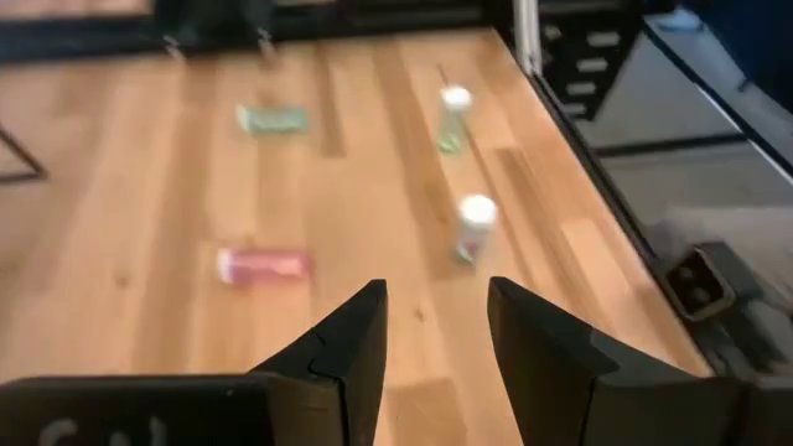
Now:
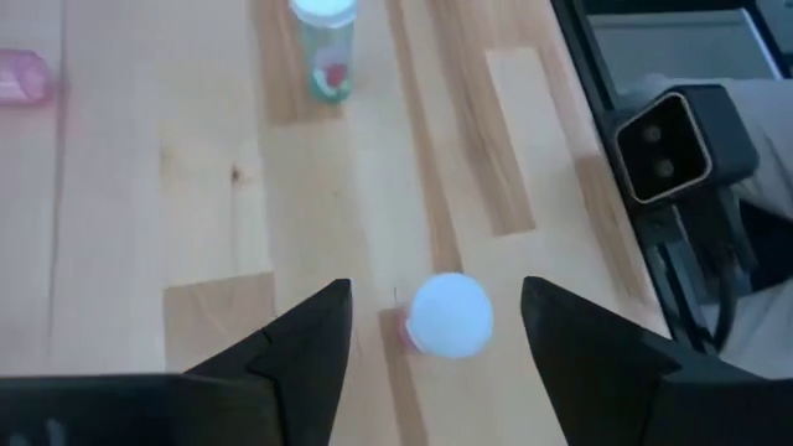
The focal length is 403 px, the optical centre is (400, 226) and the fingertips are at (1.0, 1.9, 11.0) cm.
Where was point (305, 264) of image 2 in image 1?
[471, 372]
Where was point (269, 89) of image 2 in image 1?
[429, 259]
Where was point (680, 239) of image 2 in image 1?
[730, 345]
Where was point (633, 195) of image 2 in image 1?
[685, 314]
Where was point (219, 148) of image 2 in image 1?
[405, 297]
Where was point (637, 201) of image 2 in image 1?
[689, 318]
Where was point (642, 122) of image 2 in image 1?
[679, 266]
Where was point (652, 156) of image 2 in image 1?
[690, 286]
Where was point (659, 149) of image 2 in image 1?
[693, 281]
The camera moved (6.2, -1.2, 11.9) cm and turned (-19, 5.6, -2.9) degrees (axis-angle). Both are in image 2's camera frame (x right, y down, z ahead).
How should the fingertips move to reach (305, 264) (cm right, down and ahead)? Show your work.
Match in image 1: (471, 372)
Lens distortion: small
With the camera's turn undone = (471, 372) rotated by (19, -5.6, 2.9) degrees = (424, 234)
Disparity in x = 424 - 305 = 119 px
Pixels from centre = 424 - 400 = 24 px
Depth = (focal length · move right - pixels from centre · move ahead) / disparity = (403 · 6.2 - 24 · 11.9) / 119 = (2498.6 - 285.6) / 119 = 2213 / 119 = 18.6 cm
Right of the camera = (x - centre x) · depth / focal length = (305 - 400) · 18.6 / 403 = -4.4 cm
Down from the camera = (y - centre y) · depth / focal length = (264 - 226) · 18.6 / 403 = 1.8 cm
From the fingertips = (right, down, depth) - fingertips = (-4.4, 1.8, 18.6) - (1.0, 1.9, 11.0) = (-5.4, -0.1, 7.6) cm
Would the fingertips close on that exact spot? no
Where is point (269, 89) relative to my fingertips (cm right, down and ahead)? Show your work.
Match in image 1: (429, 259)
Lens distortion: small
With the camera's turn undone = (429, 259) rotated by (19, -5.6, 2.9) degrees = (391, 124)
Disparity in x = 391 - 269 = 122 px
Pixels from centre = 391 - 400 = -9 px
Depth = (focal length · move right - pixels from centre · move ahead) / disparity = (403 · 6.2 - (-9) · 11.9) / 122 = (2498.6 - (-107.1)) / 122 = 2605.7 / 122 = 21.4 cm
Right of the camera = (x - centre x) · depth / focal length = (269 - 400) · 21.4 / 403 = -7.0 cm
Down from the camera = (y - centre y) · depth / focal length = (89 - 226) · 21.4 / 403 = -7.3 cm
From the fingertips = (right, down, depth) - fingertips = (-7.0, -7.3, 21.4) - (1.0, 1.9, 11.0) = (-8.0, -9.2, 10.4) cm
Would the fingertips close on that exact spot? no
